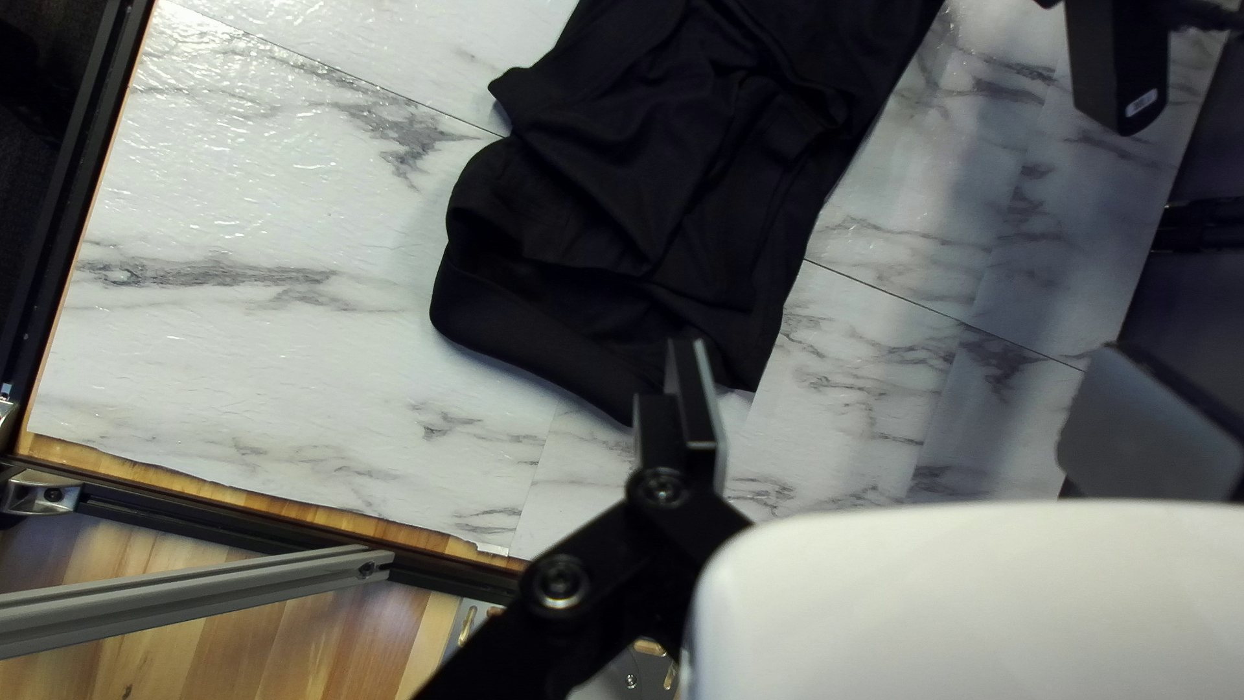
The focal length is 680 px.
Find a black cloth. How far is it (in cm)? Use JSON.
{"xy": [693, 110], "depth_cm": 45.3}
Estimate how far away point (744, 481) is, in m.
0.532
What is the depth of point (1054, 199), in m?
0.576
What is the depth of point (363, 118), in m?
0.432
